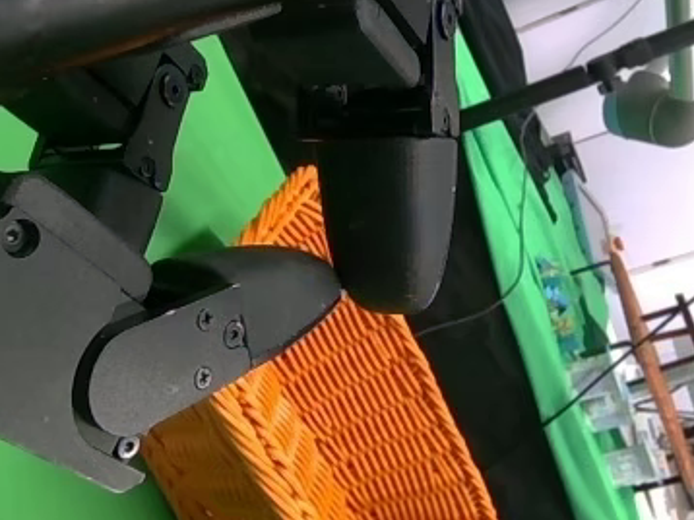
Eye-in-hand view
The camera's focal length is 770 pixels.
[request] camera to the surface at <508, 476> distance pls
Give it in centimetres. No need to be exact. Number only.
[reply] 106
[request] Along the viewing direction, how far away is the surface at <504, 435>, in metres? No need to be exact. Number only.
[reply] 1.04
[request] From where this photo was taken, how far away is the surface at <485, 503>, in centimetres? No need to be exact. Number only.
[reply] 52
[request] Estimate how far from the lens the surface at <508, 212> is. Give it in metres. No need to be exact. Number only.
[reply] 0.98
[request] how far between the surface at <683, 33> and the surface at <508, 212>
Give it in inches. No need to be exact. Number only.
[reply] 12
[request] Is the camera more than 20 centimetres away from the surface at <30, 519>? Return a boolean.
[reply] true
